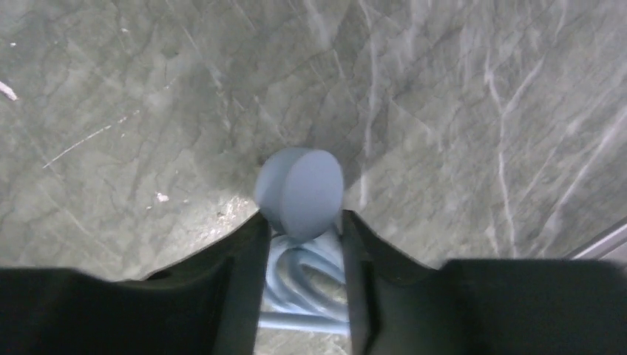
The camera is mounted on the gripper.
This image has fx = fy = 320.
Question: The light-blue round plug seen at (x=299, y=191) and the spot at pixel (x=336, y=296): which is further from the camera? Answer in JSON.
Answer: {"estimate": "spot at pixel (x=336, y=296)"}

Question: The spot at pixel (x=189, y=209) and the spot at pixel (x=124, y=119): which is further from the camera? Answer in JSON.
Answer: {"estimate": "spot at pixel (x=189, y=209)"}

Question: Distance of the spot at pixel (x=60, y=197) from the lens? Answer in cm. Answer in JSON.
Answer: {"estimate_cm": 14.1}

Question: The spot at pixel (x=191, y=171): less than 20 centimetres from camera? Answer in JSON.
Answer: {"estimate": true}

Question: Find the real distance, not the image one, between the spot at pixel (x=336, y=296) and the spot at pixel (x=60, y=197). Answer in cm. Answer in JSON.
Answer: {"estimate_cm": 14.7}

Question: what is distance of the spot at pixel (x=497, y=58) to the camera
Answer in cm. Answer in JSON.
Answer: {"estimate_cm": 14.6}

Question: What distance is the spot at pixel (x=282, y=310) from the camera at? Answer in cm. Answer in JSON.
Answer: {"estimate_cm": 16.5}

